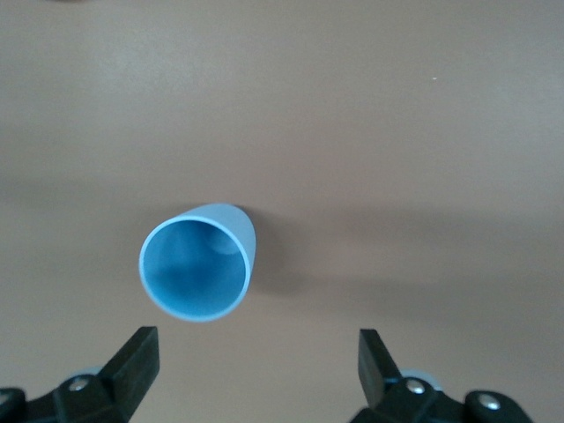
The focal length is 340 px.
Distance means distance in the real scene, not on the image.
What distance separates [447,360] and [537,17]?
33.1 centimetres

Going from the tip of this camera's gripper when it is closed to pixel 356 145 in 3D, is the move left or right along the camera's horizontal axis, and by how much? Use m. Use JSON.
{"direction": "right", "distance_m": 0.077}

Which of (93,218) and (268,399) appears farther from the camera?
(268,399)

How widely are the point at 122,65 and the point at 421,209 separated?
0.309 meters

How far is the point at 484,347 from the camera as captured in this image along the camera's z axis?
0.351 m

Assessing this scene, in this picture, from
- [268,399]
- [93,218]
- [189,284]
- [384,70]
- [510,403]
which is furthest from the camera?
[268,399]

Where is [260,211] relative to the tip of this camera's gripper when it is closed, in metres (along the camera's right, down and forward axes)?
(-0.012, -0.061, 0.169)

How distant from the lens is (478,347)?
1.153 ft

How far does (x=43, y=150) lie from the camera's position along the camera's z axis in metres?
0.331

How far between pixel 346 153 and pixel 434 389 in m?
0.240

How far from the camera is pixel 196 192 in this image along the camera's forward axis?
1.089 feet

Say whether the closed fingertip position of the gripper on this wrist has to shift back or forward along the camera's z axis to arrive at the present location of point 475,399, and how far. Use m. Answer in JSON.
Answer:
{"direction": "back", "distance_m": 0.067}

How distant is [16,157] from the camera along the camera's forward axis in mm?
334

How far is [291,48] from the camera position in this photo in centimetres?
30.0

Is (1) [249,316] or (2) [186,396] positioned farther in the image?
(2) [186,396]

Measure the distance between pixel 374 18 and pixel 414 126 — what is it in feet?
0.325

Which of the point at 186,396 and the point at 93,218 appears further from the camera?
the point at 186,396

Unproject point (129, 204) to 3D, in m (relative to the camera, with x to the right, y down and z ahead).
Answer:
(-0.154, -0.009, 0.338)

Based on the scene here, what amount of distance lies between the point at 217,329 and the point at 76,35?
1.029 feet

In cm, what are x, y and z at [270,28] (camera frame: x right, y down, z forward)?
(-1.2, -16.2, 29.8)

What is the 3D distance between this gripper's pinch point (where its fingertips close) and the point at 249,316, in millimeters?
202

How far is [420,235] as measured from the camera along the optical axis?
330mm

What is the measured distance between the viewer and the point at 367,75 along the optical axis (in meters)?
0.302

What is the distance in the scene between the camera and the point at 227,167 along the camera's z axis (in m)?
0.326

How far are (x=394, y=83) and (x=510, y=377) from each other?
327 mm

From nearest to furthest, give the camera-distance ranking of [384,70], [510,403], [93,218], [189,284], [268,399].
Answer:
1. [510,403]
2. [189,284]
3. [384,70]
4. [93,218]
5. [268,399]

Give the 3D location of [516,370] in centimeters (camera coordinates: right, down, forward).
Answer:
(24.4, 16.6, 35.5)
